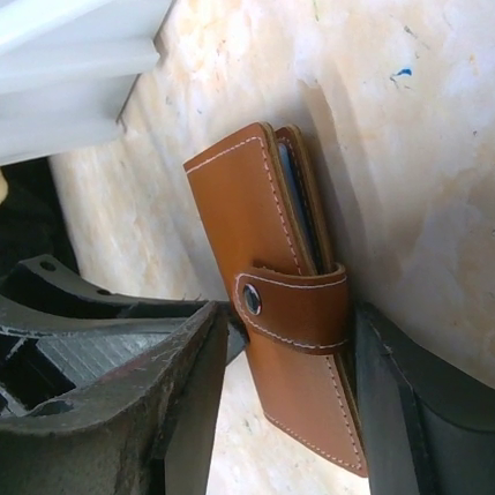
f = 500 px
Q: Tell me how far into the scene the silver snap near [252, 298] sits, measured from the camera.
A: 152 mm.
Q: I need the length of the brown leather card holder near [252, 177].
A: 109 mm.
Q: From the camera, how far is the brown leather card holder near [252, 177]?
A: 142 mm.
